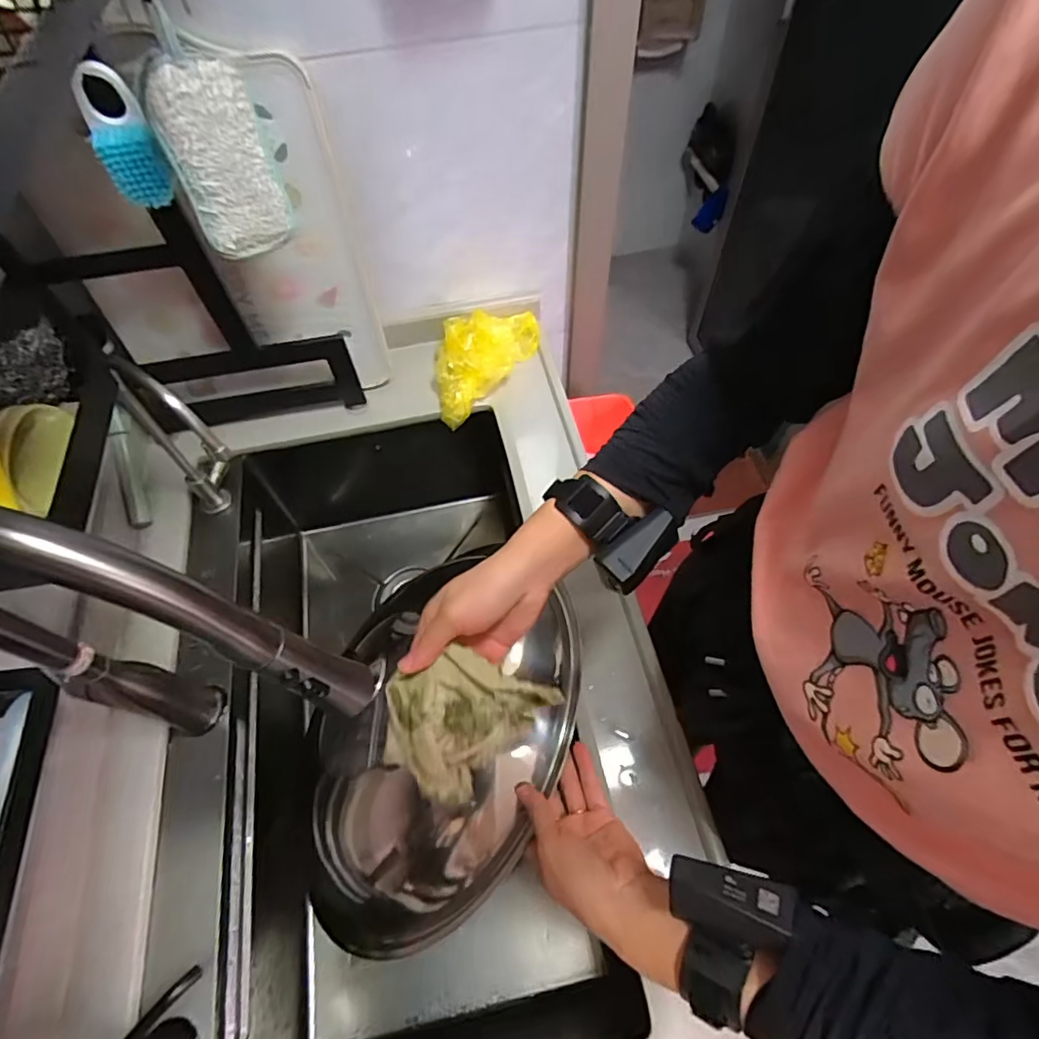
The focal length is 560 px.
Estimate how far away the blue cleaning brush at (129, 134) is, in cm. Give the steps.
Opposite edges: (85, 59), (158, 209)
True size parallel to the image plane ≈ 13.5 cm
Size in pixels = sqrt((158 - 85)^2 + (209 - 59)^2) = 167 px
Depth = focal length * true size / size in pixels = 560 * 13.5 / 167 = 45.3 cm
